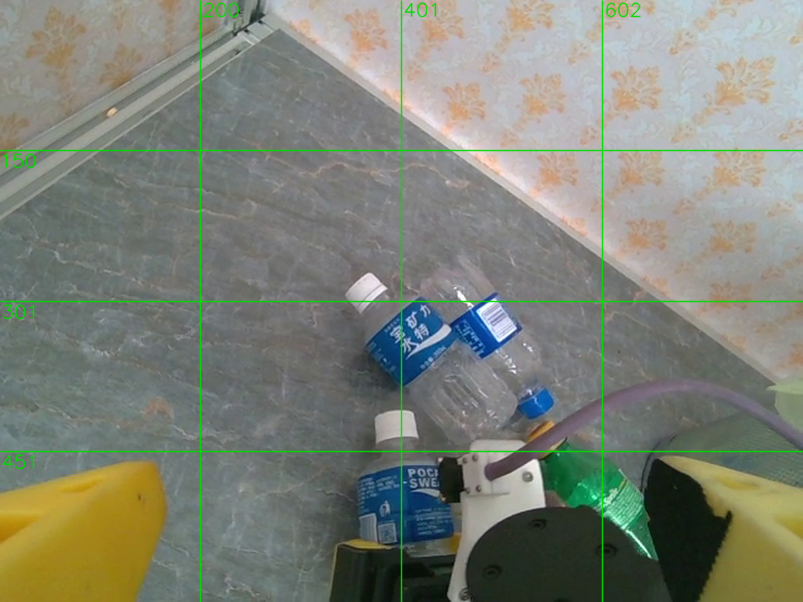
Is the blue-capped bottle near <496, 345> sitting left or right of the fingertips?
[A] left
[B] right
[B]
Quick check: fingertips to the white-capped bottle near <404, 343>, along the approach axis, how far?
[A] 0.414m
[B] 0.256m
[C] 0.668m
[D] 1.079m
[B]
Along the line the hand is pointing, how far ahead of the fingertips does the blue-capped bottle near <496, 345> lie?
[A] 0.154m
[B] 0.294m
[B]
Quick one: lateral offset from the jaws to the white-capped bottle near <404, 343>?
0.002m right
